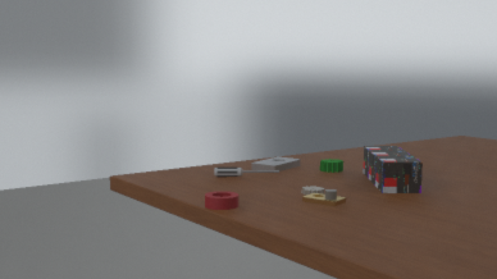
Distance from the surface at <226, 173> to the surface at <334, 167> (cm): 23.3
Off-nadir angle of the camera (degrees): 82
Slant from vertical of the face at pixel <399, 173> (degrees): 0
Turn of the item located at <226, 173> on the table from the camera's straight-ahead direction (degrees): 87
